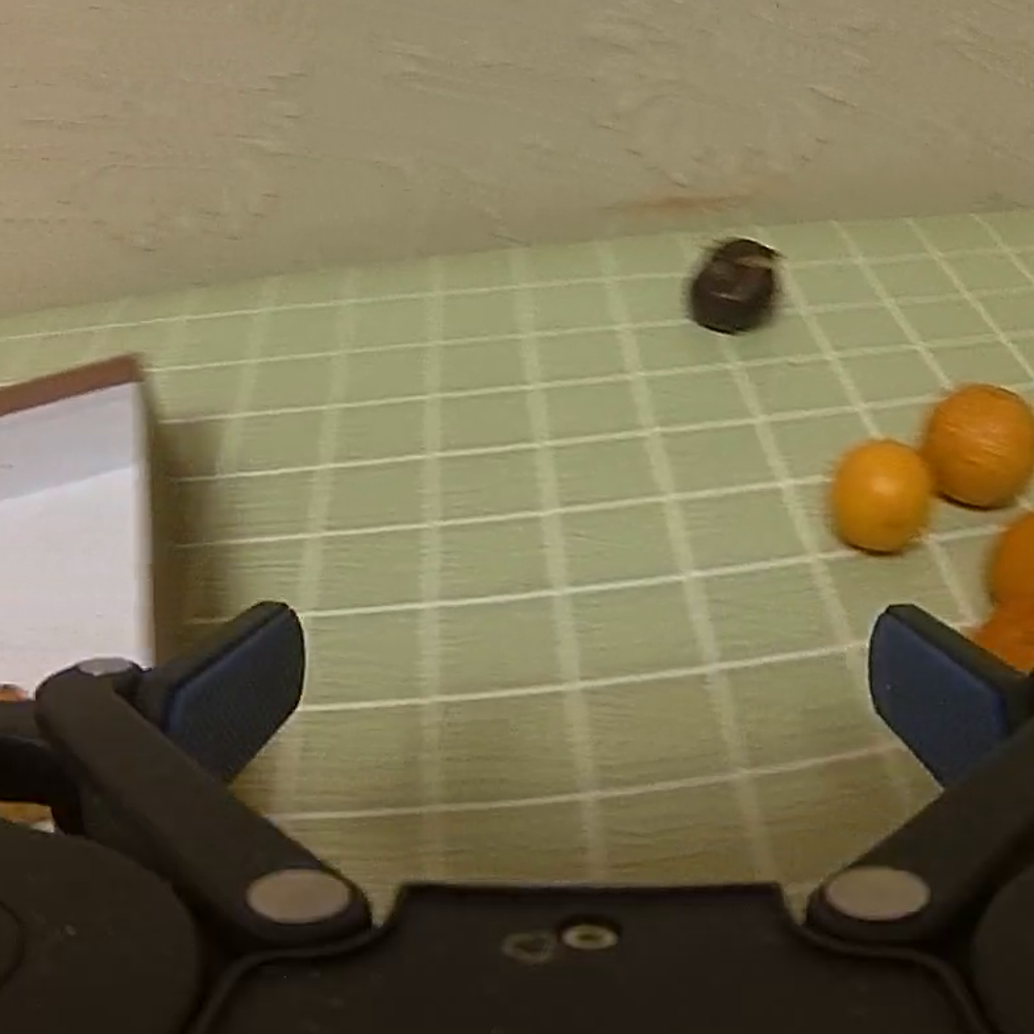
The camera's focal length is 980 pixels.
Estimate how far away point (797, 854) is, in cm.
20.4
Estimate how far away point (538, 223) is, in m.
0.469
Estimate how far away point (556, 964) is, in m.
0.056
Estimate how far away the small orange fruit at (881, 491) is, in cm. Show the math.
Physical size ≈ 3.3 cm
Opposite edges: (881, 439), (881, 552)
Size in the image = 552 - 439 = 113 px
Distance from the camera = focal length × physical size / size in the image = 980 × 3.3 / 113 = 28.6 cm
